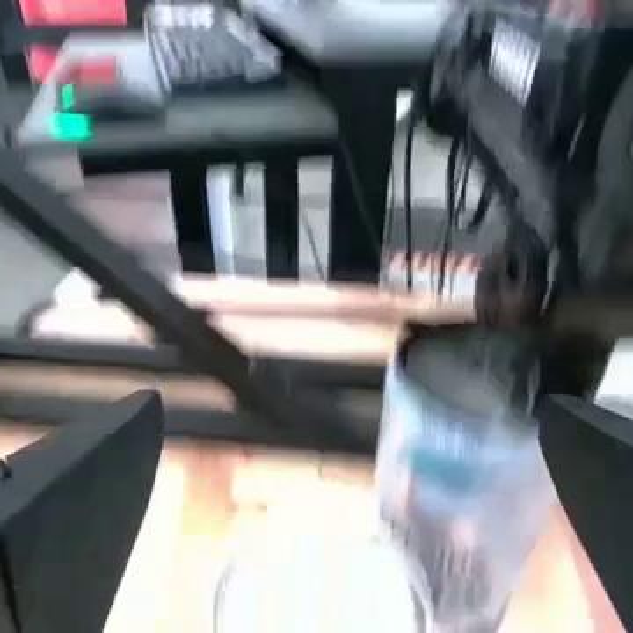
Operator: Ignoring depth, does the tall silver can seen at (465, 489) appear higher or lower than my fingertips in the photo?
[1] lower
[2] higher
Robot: [1]
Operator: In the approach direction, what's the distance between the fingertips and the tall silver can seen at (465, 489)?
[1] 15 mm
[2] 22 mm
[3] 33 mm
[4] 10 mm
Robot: [3]
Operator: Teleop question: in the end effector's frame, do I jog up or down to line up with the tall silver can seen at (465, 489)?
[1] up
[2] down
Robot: [2]
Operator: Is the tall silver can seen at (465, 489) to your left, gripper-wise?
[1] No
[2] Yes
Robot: [1]
